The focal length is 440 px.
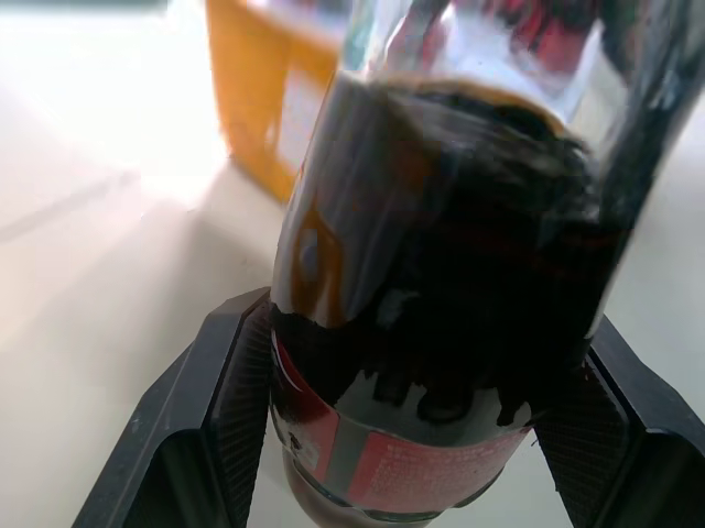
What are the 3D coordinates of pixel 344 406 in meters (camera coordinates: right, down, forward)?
(-0.001, 0.020, 0.062)

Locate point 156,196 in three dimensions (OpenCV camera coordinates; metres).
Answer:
(-0.103, -0.037, 0.229)

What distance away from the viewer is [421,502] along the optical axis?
0.231ft

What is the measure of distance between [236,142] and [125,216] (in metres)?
0.07

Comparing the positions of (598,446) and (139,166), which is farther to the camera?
(139,166)

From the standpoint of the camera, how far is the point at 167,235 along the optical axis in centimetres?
21.6

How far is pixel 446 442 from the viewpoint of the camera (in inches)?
2.43

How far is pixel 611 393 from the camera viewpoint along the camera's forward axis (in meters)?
0.06

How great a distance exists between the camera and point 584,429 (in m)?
0.07

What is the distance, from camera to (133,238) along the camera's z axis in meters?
0.21

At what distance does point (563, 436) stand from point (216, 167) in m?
0.23

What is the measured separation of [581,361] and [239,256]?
0.587 feet

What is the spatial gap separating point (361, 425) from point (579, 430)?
35mm

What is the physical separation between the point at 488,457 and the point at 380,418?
0.067ft

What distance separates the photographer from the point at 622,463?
60 mm

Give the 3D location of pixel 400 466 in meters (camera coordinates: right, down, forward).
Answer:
(0.007, 0.030, 0.064)

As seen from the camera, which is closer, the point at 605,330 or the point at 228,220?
the point at 605,330

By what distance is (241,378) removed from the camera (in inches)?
2.65

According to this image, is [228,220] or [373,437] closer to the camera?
[373,437]

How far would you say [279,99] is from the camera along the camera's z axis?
0.19 meters

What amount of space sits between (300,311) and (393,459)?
0.084ft
